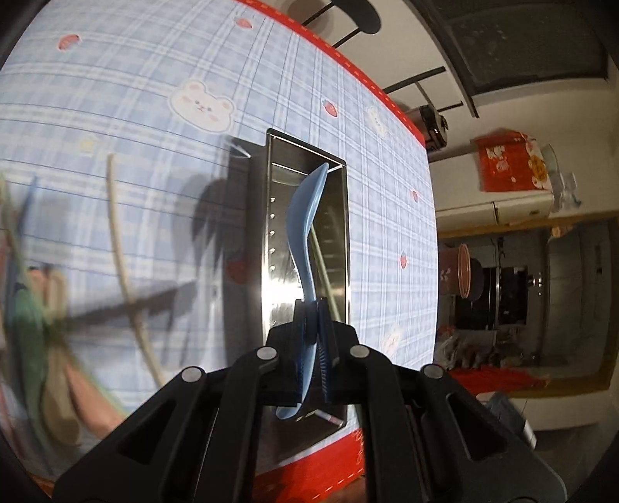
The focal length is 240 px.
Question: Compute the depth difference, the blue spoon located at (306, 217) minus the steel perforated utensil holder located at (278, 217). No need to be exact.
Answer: -7 cm.

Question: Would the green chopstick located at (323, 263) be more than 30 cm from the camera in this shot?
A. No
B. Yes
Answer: A.

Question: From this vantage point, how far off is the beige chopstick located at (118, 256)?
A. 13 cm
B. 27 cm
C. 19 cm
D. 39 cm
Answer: A.

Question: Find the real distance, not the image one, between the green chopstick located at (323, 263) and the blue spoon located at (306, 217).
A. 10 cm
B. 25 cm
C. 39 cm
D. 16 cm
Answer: A.

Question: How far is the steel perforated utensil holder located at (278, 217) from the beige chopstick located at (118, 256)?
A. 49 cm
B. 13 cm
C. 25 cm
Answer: B.

